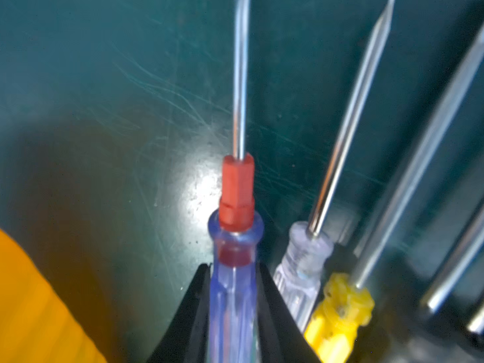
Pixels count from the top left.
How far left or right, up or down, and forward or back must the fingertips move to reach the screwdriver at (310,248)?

1.2 inches right, 1.0 inches up, 0.2 inches back

